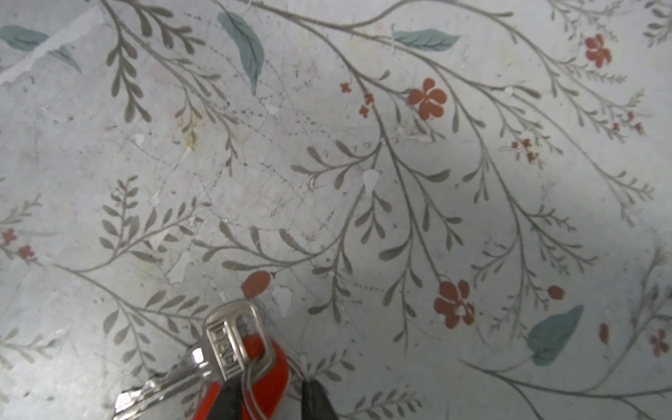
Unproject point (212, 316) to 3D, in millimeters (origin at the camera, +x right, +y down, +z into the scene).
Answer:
(-42, 33, 102)

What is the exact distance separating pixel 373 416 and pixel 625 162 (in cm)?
15.5

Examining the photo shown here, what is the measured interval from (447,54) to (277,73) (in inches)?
2.78

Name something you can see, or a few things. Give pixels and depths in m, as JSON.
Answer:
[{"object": "orange-red tag", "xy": [262, 382], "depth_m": 0.101}, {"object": "keys", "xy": [218, 352], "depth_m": 0.100}, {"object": "floral table", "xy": [278, 132], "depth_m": 0.113}]

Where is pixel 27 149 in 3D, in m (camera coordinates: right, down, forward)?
(-0.094, -0.017, 0.082)

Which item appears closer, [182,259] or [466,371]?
[182,259]

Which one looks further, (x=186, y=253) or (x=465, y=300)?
(x=465, y=300)

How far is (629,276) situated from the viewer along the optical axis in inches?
6.85

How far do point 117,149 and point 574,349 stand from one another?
197 mm

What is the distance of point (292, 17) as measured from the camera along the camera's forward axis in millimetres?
117

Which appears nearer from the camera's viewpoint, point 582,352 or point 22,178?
point 22,178

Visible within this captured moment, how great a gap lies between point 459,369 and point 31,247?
0.157m

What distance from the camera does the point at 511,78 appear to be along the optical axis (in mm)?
153

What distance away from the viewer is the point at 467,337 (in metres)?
0.140

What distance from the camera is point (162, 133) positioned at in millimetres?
98

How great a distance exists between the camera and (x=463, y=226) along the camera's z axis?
141 millimetres

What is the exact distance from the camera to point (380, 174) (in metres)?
0.128

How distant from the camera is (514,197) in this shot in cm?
15.1
